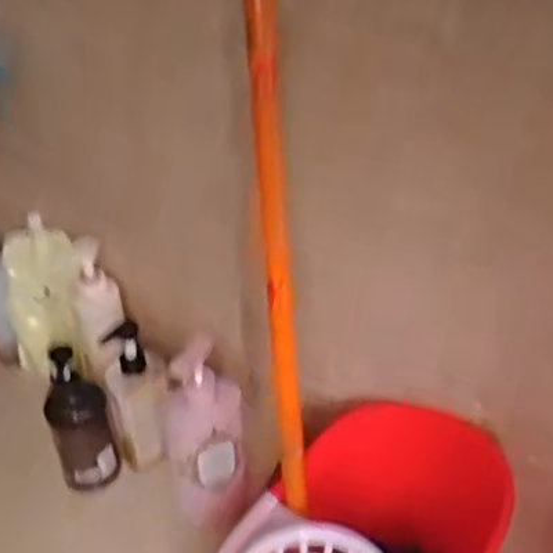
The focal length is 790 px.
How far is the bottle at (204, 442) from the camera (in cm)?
88.6
